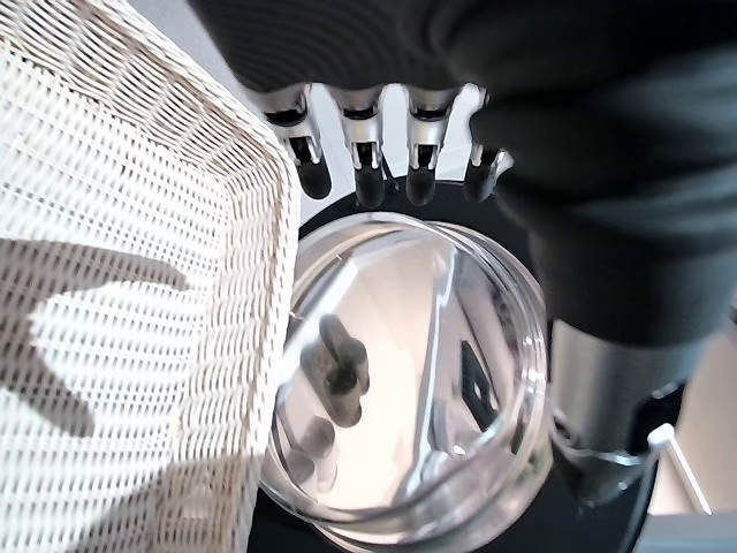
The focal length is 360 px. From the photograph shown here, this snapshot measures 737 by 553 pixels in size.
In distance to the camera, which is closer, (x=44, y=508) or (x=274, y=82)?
(x=274, y=82)

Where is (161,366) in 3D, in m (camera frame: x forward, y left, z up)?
(0.273, 0.162, -0.053)

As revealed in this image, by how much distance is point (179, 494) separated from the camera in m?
0.250

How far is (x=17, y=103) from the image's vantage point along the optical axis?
0.213 metres

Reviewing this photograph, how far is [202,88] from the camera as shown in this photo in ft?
0.855

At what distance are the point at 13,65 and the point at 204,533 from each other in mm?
308

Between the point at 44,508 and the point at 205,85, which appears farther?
the point at 205,85

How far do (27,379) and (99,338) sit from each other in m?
0.044

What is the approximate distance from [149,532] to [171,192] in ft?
0.828

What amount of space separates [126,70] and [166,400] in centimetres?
23.0

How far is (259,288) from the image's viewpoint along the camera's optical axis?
28.6cm

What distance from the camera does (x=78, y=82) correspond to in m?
0.236

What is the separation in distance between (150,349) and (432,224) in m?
0.284

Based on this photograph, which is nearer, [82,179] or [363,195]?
[363,195]

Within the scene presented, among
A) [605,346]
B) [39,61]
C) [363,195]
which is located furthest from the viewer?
[39,61]

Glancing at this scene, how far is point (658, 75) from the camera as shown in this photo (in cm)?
4.2

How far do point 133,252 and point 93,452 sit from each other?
0.136 m

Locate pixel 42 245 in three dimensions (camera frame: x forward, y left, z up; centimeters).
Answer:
(21.9, 20.4, 3.1)

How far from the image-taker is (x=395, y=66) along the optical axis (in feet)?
0.227

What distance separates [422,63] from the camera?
0.067 m

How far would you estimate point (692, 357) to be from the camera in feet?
0.205

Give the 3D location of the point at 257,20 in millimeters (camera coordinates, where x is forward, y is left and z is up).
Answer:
(64, 21, 49)

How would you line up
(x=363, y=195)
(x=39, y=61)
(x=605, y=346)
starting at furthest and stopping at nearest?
(x=39, y=61), (x=363, y=195), (x=605, y=346)
